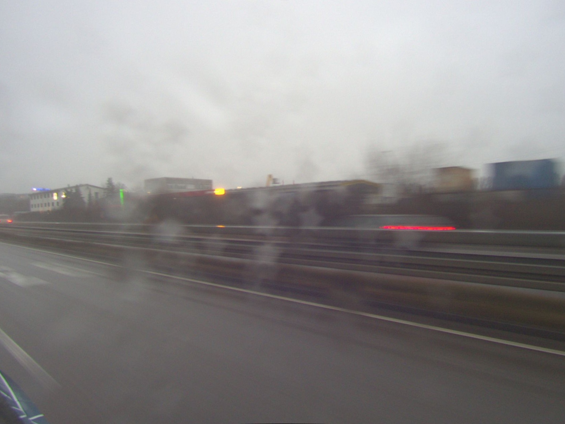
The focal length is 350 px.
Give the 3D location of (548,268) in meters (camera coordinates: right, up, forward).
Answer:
(3.38, -0.70, 4.43)

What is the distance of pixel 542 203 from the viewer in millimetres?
16808

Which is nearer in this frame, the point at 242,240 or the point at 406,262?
the point at 406,262

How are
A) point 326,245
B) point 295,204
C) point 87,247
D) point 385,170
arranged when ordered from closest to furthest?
point 326,245
point 87,247
point 385,170
point 295,204

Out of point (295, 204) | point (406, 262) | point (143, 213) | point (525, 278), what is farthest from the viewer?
point (143, 213)

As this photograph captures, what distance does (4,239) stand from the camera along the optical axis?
2513cm

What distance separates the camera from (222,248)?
8.81 m

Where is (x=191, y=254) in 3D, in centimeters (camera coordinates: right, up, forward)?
(-296, -136, 1154)

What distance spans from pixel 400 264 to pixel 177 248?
6555 millimetres

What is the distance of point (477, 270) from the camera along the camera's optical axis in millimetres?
5020

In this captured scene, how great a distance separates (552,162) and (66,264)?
36.3 meters

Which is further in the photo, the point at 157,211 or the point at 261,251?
the point at 157,211

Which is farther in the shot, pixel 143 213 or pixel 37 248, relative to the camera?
pixel 143 213

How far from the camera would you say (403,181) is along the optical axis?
73.7ft

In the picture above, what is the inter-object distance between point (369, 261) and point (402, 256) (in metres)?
0.59

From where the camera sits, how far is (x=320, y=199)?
25171 mm

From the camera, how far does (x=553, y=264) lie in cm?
443

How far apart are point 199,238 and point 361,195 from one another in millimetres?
15289

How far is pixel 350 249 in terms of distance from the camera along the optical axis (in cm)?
720

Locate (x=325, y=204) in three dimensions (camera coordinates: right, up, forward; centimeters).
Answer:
(306, 54, 2490)

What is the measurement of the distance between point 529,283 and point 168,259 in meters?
8.98

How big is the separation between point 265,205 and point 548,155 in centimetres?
2509

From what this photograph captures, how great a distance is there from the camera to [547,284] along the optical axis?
14.6 feet
